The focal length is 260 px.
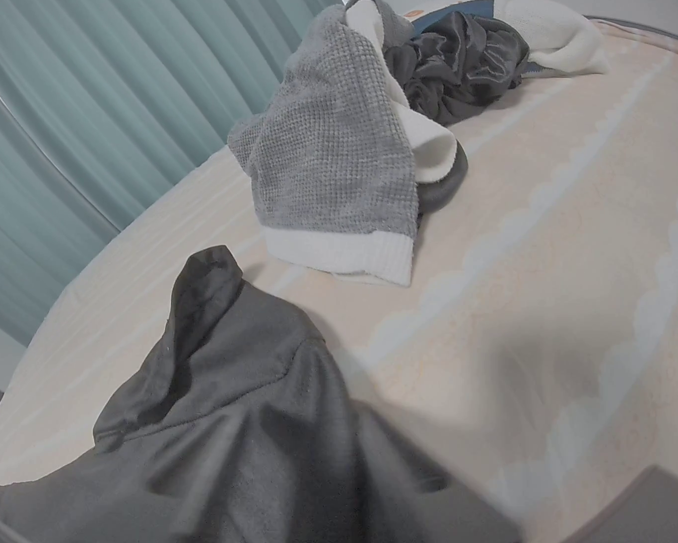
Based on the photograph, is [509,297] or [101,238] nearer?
[509,297]

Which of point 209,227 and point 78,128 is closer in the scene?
point 209,227

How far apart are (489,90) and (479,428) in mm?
259

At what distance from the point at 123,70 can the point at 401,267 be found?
1.495m

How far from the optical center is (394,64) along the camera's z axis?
6.28 inches

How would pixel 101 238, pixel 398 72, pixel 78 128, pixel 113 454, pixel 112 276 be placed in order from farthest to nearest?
pixel 101 238 → pixel 78 128 → pixel 112 276 → pixel 398 72 → pixel 113 454

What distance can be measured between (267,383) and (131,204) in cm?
153.0

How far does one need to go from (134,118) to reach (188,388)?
4.686ft

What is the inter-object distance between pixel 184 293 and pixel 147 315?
5.84 inches

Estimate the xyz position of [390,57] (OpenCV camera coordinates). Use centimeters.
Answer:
(4.5, -15.6, 15.8)

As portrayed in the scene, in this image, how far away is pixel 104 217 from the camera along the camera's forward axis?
105.3cm

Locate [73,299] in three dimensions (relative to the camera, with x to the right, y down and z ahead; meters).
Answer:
(-0.792, 0.087, 0.520)

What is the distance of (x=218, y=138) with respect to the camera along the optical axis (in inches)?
44.01

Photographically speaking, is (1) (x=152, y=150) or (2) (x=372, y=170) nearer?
(2) (x=372, y=170)

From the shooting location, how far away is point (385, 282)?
0.134 metres

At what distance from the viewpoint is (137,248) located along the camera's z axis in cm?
44.4

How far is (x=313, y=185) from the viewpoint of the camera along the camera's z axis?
148 millimetres

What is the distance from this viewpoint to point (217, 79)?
0.960 m

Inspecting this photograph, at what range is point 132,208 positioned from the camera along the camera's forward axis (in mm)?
1108

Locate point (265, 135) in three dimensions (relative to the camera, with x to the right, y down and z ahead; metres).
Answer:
(-0.047, -0.094, 0.160)

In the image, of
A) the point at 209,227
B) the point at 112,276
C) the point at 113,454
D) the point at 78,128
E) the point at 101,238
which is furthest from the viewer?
the point at 101,238

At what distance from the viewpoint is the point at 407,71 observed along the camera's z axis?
16.6 cm

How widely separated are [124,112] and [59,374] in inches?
49.82
